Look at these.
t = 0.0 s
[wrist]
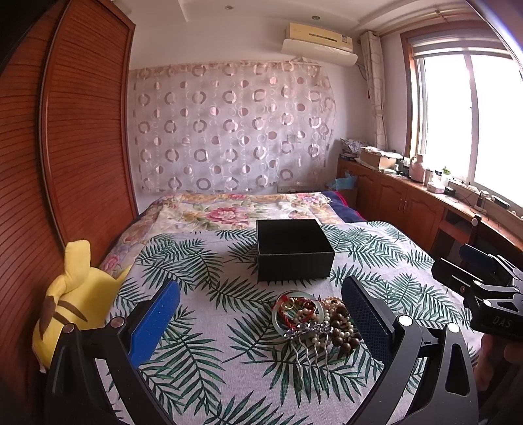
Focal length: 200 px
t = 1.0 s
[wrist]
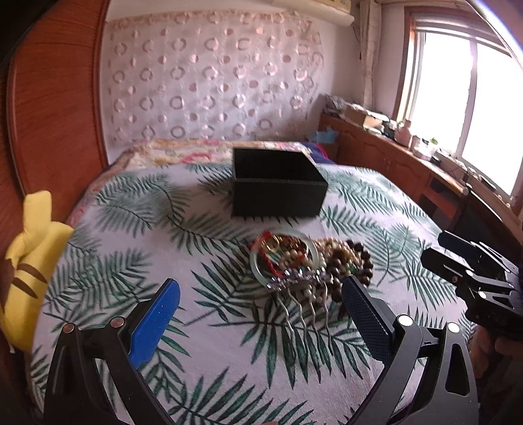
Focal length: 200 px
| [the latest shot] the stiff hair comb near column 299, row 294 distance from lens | 19 cm |
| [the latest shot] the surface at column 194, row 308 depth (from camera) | 16 cm |
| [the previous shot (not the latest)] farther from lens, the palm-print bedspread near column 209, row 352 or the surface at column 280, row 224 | the surface at column 280, row 224 |
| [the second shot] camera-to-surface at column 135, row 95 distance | 141 cm |
